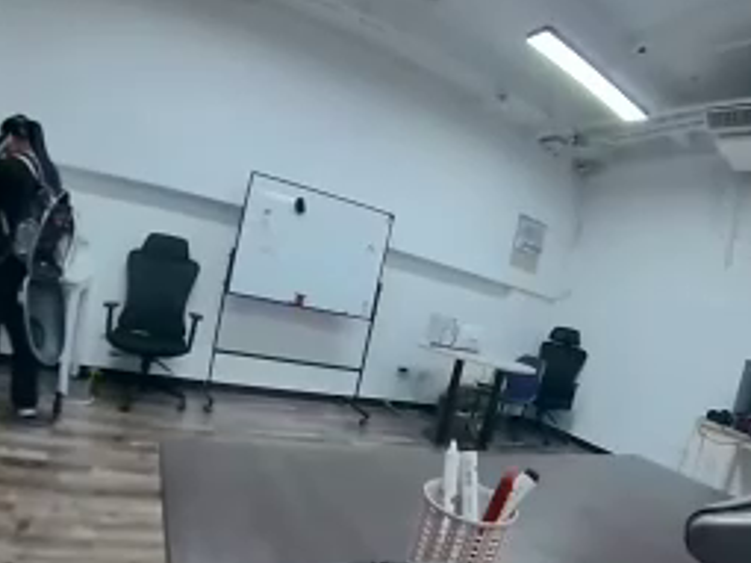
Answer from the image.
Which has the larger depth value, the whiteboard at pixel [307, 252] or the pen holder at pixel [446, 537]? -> the whiteboard
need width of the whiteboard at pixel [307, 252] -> roughly 114.9 cm
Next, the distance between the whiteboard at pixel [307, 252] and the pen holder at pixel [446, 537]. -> roughly 320.3 cm
